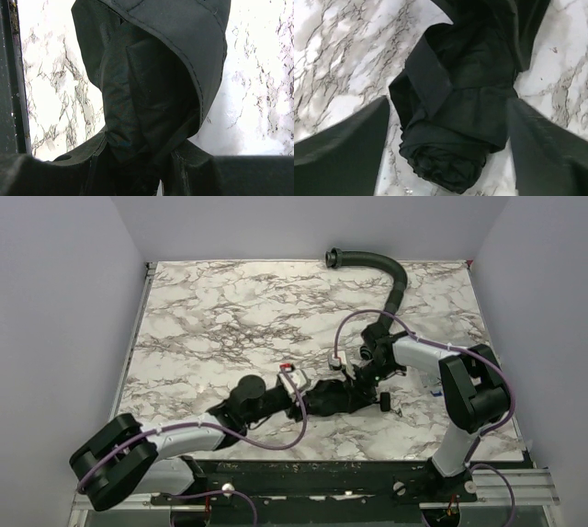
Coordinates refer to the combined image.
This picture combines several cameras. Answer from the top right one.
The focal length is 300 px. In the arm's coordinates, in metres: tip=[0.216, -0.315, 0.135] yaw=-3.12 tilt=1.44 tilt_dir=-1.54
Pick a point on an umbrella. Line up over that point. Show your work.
Umbrella: pixel (455, 112)
Going straight down, the gripper lands at: (457, 146)
Offset right in the picture ~ -0.003 m
Offset up in the picture ~ 0.022 m
Picture right, in the arm's axes = (cos(yaw), sin(yaw)) = (cos(-3.12), sin(-3.12)) = (-1.000, -0.022)
Picture up, in the arm's axes = (-sin(yaw), cos(yaw)) = (0.022, -1.000)
Move = offset right * picture right + offset up * picture up = -0.003 * (-1.000, -0.022) + 0.022 * (0.022, -1.000) = (0.003, -0.022) m
New position = tip + move = (0.216, -0.315) + (0.003, -0.022) = (0.219, -0.337) m
Distance to move = sqrt(0.003**2 + (-0.022)**2) = 0.022 m
Already lined up (within 0.02 m)? 0.022 >= 0.02, so no
